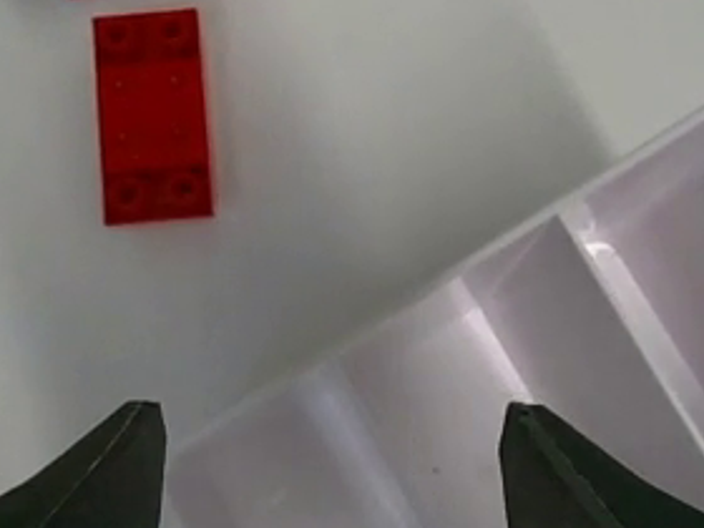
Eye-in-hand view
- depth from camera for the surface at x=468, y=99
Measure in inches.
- 12.2 inches
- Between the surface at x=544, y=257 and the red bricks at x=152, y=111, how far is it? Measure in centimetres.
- 13.2 centimetres
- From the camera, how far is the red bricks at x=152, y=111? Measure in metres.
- 0.287 metres
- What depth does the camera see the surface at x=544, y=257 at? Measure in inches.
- 8.2 inches
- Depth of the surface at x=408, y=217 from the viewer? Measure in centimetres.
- 30.2 centimetres
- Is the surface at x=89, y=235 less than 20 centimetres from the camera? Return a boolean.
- false
